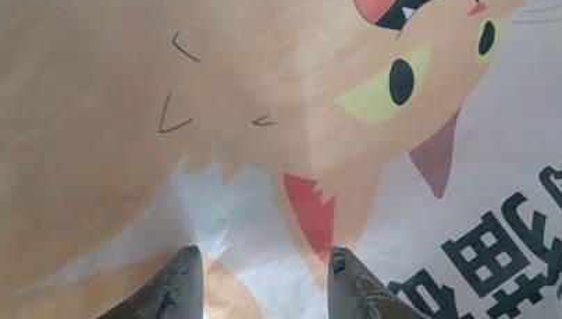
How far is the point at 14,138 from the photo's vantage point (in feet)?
0.419

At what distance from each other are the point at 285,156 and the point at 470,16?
0.059m

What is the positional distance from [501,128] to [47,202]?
122mm

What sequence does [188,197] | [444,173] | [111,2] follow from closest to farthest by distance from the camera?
[111,2] < [188,197] < [444,173]

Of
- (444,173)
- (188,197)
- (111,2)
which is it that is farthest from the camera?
(444,173)

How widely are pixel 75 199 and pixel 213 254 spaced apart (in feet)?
0.128

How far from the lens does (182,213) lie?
14.9 centimetres

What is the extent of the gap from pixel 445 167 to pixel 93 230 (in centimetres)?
9.5

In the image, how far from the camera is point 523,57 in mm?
166

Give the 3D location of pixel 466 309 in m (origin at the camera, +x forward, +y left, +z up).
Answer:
(0.169, -0.053, -0.043)

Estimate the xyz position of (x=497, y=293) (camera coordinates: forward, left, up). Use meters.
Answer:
(0.170, -0.062, -0.038)

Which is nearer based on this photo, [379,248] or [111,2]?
[111,2]

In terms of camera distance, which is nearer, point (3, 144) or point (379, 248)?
point (3, 144)

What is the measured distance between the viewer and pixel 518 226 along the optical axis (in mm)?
169

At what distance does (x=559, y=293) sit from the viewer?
173 millimetres

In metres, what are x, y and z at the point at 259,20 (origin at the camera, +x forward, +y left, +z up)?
(0.140, 0.005, 0.032)

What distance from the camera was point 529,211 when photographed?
0.169m

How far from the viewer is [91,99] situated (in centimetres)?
13.1

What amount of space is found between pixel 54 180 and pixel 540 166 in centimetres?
13.1

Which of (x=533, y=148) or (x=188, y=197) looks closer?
(x=188, y=197)

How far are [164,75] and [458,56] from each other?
7.7 centimetres

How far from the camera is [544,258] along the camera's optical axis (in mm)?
170

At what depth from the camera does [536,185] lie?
0.170 meters
